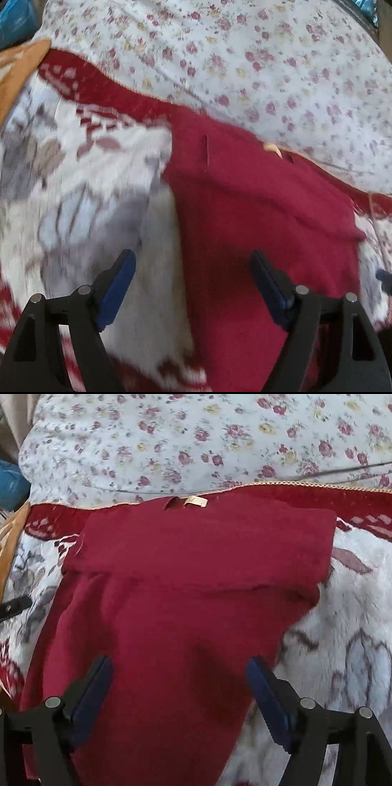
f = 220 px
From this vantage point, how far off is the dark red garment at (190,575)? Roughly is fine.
0.22 metres.

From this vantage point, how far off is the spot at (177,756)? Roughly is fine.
0.13 metres.

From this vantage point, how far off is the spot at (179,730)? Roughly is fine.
0.15 metres.

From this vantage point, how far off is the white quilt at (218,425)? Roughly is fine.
0.31 metres.

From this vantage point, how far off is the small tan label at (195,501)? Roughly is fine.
0.35 metres.

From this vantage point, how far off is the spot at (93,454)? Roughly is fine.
0.45 metres.

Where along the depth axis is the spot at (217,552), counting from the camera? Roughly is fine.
0.22 metres.

